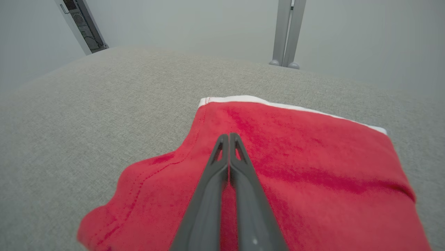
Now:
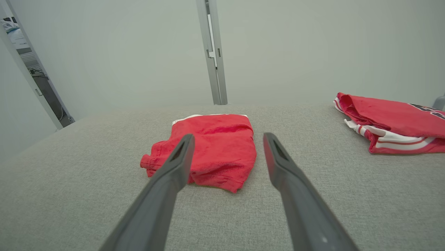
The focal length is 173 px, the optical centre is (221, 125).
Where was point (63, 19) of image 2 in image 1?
out of view
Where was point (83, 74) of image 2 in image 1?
out of view
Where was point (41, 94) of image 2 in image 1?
[67, 13]
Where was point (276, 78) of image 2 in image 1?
[391, 41]
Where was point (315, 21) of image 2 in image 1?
out of view
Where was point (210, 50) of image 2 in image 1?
out of view
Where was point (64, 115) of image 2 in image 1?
[99, 41]
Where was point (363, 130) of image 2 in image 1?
out of view
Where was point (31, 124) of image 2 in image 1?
[57, 47]
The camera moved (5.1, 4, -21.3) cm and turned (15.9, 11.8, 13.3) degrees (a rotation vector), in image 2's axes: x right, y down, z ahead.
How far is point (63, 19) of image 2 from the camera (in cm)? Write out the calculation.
Match in image 1: out of view, so can't triangulate
Estimated depth ≈ 82.1 cm
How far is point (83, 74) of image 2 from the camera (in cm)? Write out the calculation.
Match in image 1: out of view, so can't triangulate
Estimated depth ≈ 96.2 cm
